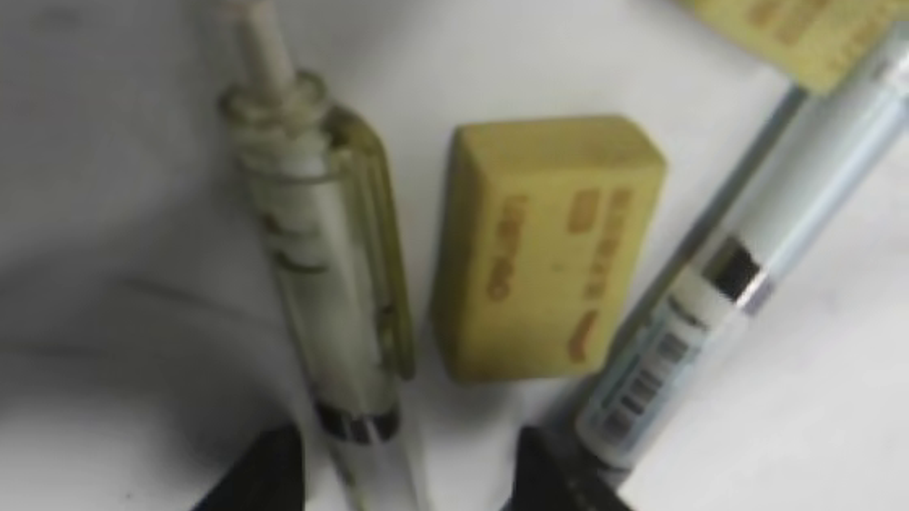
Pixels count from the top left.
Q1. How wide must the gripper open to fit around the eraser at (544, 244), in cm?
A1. roughly 2.3 centimetres

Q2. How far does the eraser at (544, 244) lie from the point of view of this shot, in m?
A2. roughly 0.087 metres

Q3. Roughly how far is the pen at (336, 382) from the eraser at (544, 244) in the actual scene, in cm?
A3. roughly 3.1 centimetres

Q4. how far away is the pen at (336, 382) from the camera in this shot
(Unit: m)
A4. roughly 0.099 metres

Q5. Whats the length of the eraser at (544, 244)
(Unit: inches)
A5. roughly 1.3 inches

